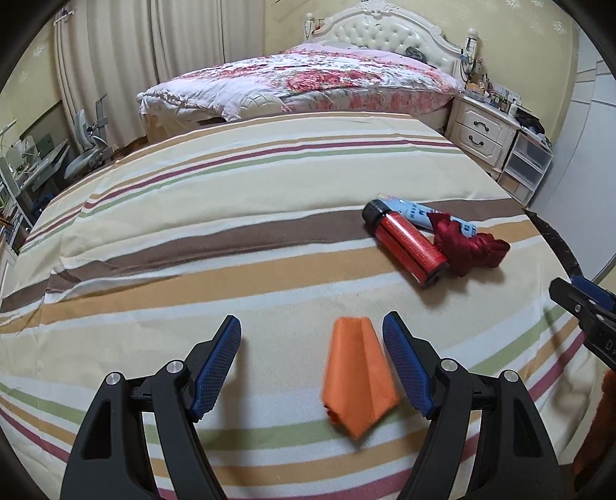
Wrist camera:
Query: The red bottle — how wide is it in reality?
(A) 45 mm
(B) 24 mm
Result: (B) 24 mm
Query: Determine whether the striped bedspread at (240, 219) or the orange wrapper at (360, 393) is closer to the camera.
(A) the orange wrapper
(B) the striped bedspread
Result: (A) the orange wrapper
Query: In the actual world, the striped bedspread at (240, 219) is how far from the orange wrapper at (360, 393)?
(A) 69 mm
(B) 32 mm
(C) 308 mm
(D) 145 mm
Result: (D) 145 mm
